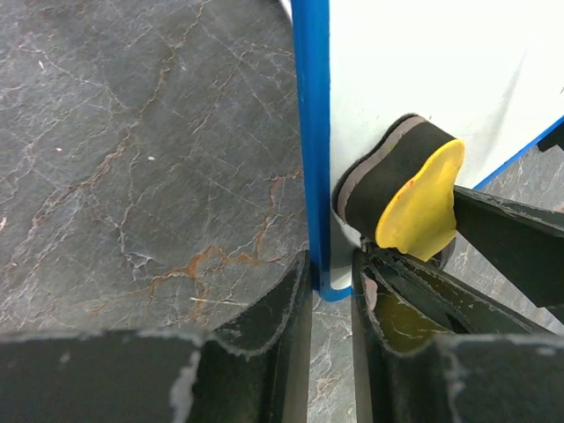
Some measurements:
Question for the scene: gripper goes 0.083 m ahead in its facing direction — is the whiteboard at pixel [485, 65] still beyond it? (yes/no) No
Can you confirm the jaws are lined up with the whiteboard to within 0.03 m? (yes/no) No
